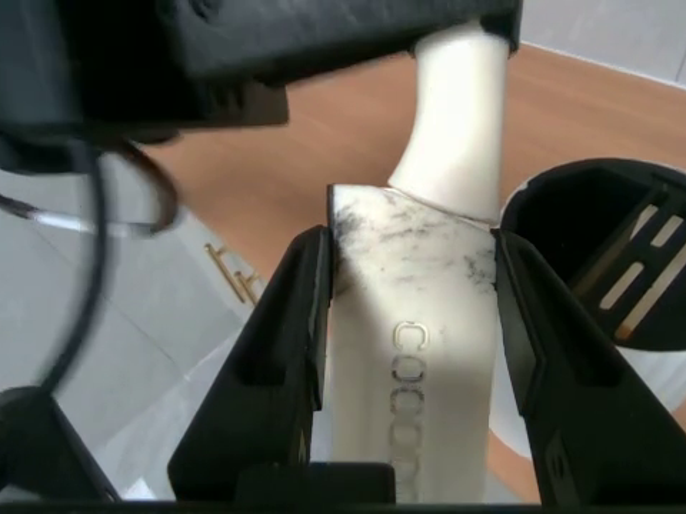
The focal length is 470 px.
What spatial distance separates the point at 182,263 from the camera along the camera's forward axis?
1.17m

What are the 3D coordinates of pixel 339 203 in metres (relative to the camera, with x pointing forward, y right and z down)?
(0.133, -0.001, -0.015)

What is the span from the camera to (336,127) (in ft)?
2.52

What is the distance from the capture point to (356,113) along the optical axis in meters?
0.79

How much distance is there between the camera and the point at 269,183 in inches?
27.75

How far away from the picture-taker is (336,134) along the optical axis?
0.76m

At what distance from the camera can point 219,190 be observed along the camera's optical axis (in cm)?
71.9

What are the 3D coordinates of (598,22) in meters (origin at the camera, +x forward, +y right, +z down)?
(0.670, 0.383, -0.354)

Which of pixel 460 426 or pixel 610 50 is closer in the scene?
pixel 460 426

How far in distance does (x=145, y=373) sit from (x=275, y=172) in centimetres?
81.5

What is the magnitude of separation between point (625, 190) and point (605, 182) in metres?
0.01

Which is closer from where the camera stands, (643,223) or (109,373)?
(643,223)

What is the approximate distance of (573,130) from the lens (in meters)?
0.65

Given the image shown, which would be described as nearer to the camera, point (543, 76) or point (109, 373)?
point (543, 76)

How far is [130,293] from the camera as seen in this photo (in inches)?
44.19

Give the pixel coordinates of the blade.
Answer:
[408, 329]

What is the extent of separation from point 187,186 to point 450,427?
695 millimetres

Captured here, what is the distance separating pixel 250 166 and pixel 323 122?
145mm
